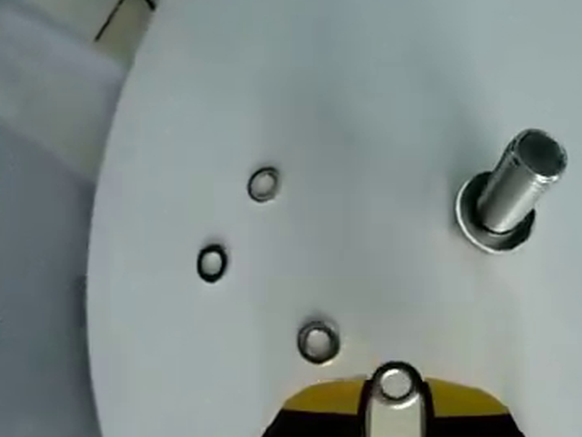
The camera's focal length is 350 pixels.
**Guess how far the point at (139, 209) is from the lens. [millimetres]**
196 millimetres

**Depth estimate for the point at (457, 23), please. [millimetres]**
177 millimetres

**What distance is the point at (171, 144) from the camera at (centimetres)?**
20.4 centimetres

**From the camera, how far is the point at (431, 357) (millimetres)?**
125 millimetres

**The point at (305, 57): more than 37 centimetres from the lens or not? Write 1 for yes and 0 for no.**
0

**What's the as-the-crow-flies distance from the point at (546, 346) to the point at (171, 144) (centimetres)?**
22.7 centimetres

